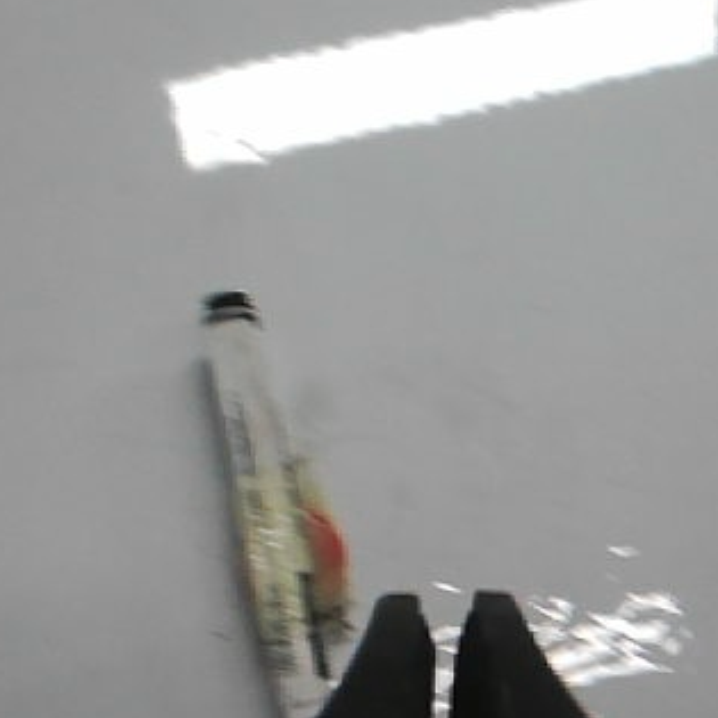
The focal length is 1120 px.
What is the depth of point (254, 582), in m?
0.32
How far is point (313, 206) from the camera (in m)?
0.35
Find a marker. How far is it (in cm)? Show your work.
Location: (292, 550)
Opposite edges: (235, 518), (322, 498)
Apparent span = sqrt((322 - 235)**2 + (518 - 498)**2) = 89 px
True span ~ 2.6 cm
Depth = focal length * true span / apparent span = 1120 * 2.6 / 89 = 32.7 cm
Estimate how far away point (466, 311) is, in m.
0.35
